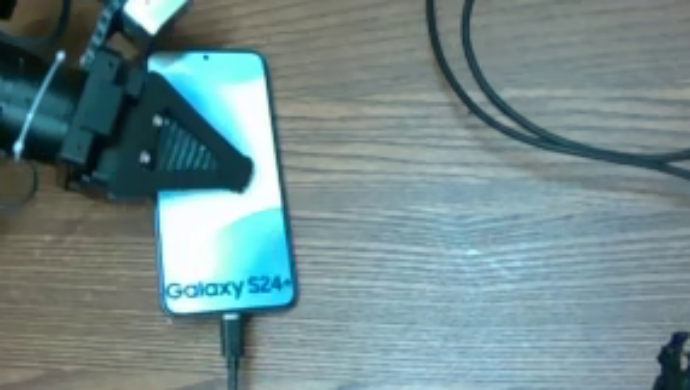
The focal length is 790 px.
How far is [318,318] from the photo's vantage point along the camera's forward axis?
443 mm

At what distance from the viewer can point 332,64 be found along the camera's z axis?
47.9 centimetres

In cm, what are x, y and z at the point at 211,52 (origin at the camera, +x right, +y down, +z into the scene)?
(-8.4, -8.9, 48.1)

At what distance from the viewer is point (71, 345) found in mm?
460

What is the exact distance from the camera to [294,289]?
1.449 ft

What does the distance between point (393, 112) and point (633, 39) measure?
0.140 metres

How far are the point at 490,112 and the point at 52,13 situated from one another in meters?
0.302

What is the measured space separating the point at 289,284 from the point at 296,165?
0.072 meters

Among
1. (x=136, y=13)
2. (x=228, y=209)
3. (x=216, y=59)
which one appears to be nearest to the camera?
(x=136, y=13)

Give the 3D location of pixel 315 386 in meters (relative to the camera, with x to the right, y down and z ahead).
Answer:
(-0.017, 0.102, 0.435)

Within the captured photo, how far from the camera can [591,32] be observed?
0.459 m

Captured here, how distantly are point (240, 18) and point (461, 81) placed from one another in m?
0.146

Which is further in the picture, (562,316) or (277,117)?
(277,117)

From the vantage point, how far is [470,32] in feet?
1.544

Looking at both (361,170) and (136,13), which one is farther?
(361,170)

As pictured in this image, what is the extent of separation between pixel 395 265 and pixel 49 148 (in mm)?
197

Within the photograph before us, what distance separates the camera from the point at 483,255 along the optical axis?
43.9cm

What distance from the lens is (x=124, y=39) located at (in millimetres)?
483

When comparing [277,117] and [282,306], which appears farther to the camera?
[277,117]

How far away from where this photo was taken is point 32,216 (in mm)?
484

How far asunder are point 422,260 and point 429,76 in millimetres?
109

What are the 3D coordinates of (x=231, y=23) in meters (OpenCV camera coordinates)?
(-0.074, -0.111, 0.497)

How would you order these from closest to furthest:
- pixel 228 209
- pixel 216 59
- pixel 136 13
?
pixel 136 13 < pixel 228 209 < pixel 216 59
